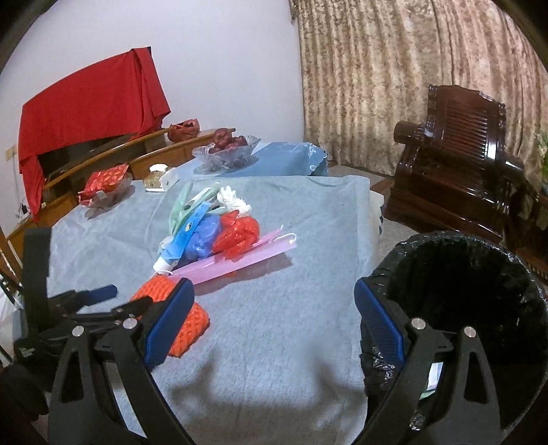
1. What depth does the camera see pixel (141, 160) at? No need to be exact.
Pixel (141, 160) sits about 114 centimetres away.
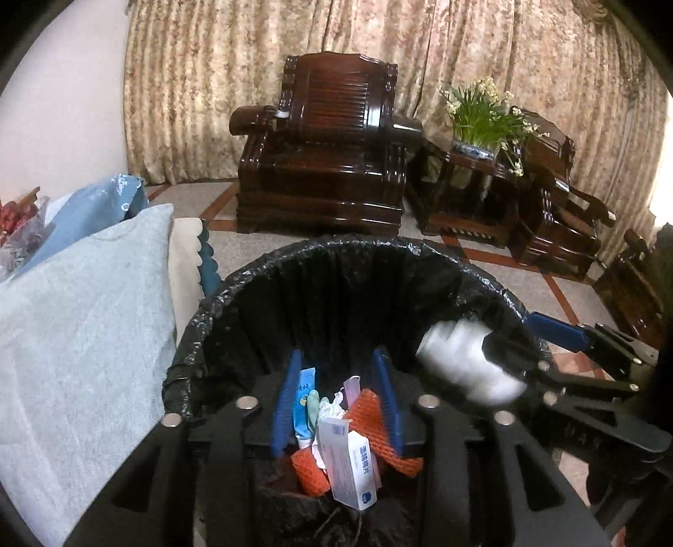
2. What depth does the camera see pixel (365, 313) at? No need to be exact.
Pixel (365, 313) sits about 33 centimetres away.
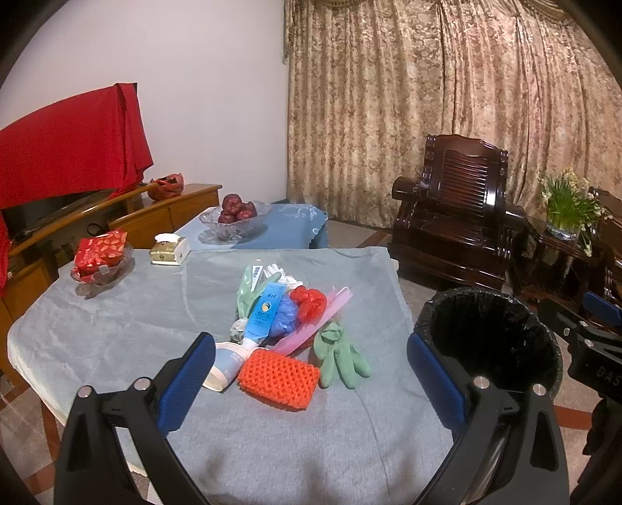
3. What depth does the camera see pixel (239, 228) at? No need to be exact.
Pixel (239, 228) sits about 77 centimetres away.
